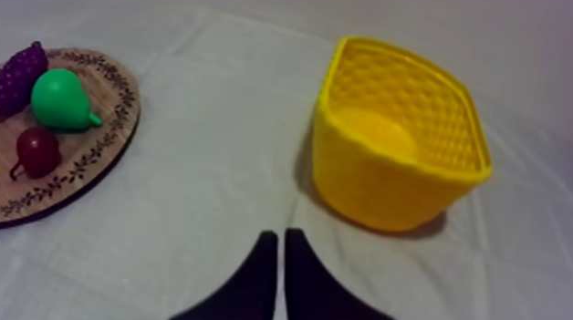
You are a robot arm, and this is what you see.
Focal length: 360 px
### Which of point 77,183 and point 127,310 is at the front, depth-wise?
Point 127,310.

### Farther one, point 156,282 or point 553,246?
Point 553,246.

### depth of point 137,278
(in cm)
26.1 cm.

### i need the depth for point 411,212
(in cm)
31.5 cm.

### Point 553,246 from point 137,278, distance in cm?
51.6 cm.

